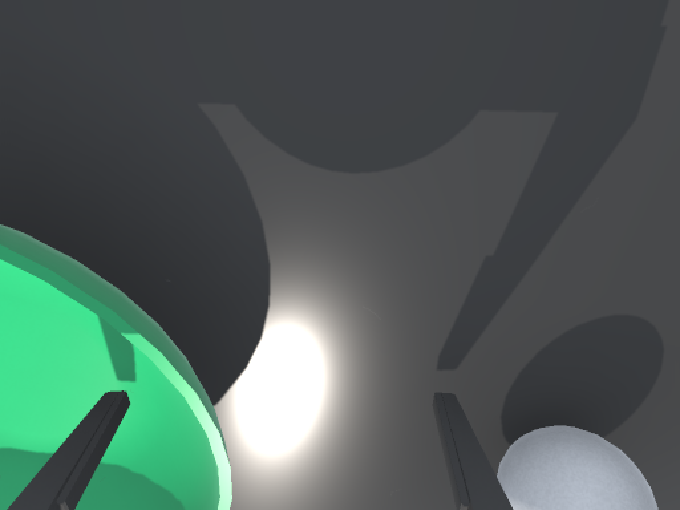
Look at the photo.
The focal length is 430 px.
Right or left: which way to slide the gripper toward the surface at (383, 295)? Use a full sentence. To reach the surface at (383, 295), the hand has to go right.
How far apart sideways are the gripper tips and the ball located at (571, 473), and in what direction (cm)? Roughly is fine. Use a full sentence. Measured sideways from the fingers, the position of the ball located at (571, 473) is 8cm right.
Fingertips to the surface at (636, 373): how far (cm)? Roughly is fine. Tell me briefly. The surface at (636, 373) sits 11cm from the gripper's fingertips.
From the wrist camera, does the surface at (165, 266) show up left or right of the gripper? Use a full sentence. Aligning the TCP with the surface at (165, 266) requires a shift to the left.
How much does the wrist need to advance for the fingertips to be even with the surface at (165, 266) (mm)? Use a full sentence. In the gripper's forward direction, the gap from the tips to the surface at (165, 266) measures 8mm.
